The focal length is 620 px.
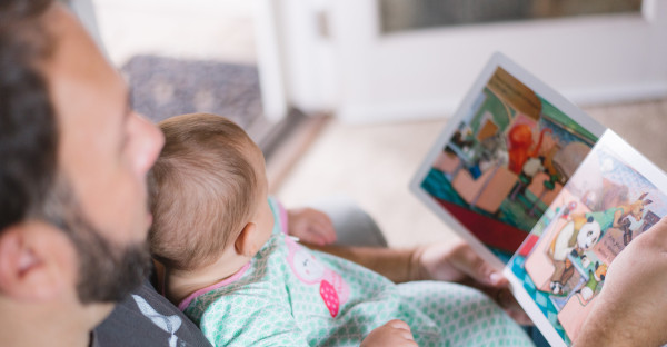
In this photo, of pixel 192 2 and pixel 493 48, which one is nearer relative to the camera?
pixel 493 48

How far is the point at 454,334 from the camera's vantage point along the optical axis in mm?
1091

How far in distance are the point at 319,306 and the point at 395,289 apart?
0.52 feet

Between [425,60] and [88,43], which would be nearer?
[88,43]

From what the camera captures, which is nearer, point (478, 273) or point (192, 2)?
point (478, 273)

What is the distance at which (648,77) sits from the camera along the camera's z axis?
2.44 meters

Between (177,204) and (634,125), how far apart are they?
1970 mm

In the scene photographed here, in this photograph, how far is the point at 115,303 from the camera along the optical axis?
66 centimetres

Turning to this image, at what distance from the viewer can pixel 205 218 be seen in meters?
0.87

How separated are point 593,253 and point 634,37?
176 centimetres

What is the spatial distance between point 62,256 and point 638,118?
2.26m

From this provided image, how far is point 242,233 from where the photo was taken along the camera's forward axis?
93 cm

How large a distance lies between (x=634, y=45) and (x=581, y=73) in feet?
0.70

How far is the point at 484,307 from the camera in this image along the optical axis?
1.10 m

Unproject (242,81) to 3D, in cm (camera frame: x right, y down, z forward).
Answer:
(-41, -42, 280)

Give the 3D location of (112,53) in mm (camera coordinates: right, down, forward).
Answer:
(-1086, -588, 3039)

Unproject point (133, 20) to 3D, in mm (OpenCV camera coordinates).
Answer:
(-1086, -832, 3361)

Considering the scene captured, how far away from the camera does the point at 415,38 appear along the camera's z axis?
7.80 feet

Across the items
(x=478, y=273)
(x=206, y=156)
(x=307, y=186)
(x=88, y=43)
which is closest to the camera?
(x=88, y=43)

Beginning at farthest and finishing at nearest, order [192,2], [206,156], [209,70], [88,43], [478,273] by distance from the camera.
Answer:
[192,2]
[209,70]
[478,273]
[206,156]
[88,43]

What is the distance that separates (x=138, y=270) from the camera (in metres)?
0.66

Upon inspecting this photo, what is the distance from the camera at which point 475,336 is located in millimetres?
1068

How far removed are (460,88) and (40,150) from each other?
2130mm
